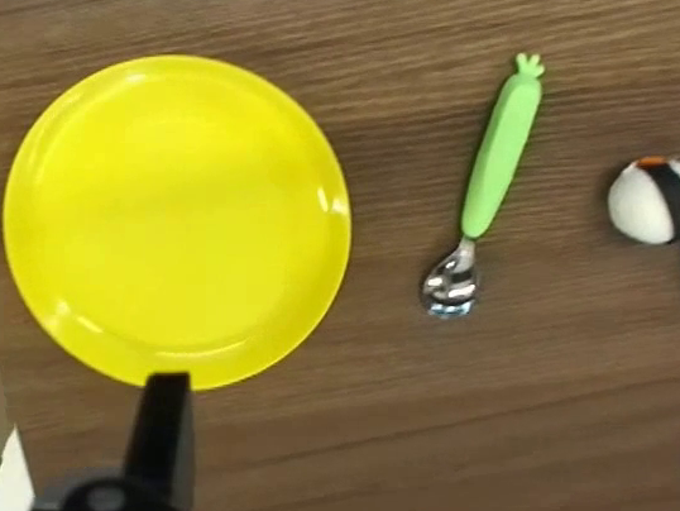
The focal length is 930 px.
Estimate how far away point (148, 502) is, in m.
0.114
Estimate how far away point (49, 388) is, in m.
0.547
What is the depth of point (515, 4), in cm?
47.2
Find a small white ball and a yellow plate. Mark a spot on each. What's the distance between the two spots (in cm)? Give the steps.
Small white ball: at (660, 200), depth ≈ 47.9 cm
Yellow plate: at (176, 218), depth ≈ 51.4 cm
Offset across the image ≈ 25.4 cm
Depth offset = 51.4 - 47.9 = 3.5 cm
Straight-line distance = √(offset across the image² + depth offset²) = √(25.4² + 3.5²) = 25.6 cm
